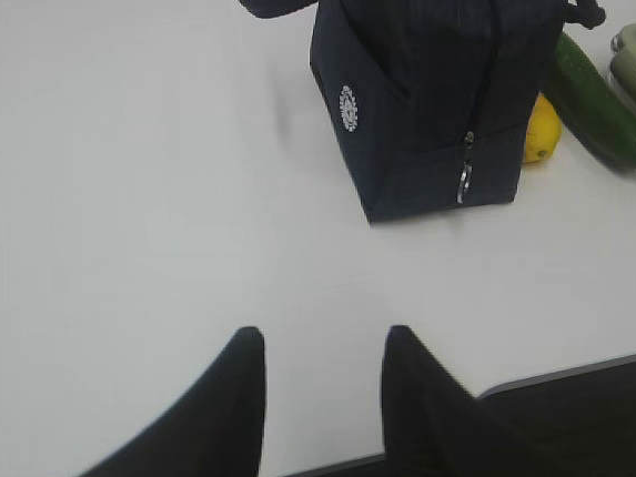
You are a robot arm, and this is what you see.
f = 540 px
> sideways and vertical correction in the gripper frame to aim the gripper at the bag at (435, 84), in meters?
Right: 0.071 meters / up: 0.033 meters.
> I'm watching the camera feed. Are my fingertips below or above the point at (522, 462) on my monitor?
Above.
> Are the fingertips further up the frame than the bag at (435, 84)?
No.
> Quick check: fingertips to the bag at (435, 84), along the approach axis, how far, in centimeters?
About 24.7 centimeters.
